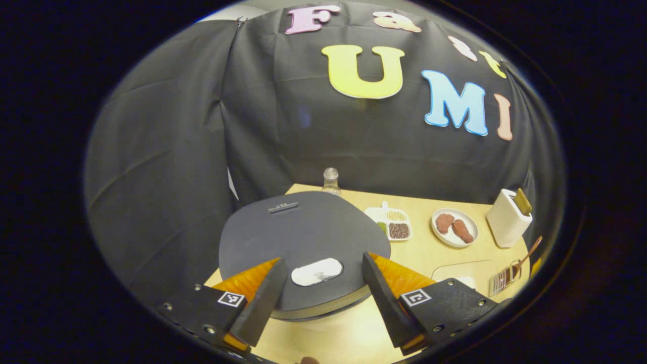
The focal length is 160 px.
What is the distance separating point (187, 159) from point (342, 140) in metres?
0.697

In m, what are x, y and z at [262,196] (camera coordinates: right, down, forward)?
(-0.335, 0.070, 0.835)

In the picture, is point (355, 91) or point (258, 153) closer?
point (355, 91)

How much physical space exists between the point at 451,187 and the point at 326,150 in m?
0.679

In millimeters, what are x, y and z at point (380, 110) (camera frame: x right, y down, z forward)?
(233, -351, 575)

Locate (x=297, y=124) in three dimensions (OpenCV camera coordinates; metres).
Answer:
(-0.117, -0.307, 0.659)

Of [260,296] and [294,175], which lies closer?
[260,296]

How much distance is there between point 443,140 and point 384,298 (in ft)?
2.510

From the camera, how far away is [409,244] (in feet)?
1.450

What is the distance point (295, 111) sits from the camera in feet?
2.070

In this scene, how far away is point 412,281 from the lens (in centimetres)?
8.3

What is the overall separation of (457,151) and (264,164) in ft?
3.114

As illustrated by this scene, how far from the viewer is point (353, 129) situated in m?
0.638

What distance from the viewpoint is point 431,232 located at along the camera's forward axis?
47.2 centimetres

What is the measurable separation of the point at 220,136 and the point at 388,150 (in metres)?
0.788

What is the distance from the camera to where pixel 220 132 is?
0.627 metres

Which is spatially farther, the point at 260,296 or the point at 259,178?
the point at 259,178

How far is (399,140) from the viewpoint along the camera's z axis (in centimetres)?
62.0

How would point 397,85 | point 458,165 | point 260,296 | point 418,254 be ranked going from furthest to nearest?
point 458,165
point 397,85
point 418,254
point 260,296

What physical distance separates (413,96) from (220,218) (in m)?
1.113

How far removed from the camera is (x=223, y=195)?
70.0 centimetres

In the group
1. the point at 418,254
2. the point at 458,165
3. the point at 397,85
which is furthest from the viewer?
the point at 458,165

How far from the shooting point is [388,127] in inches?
23.74
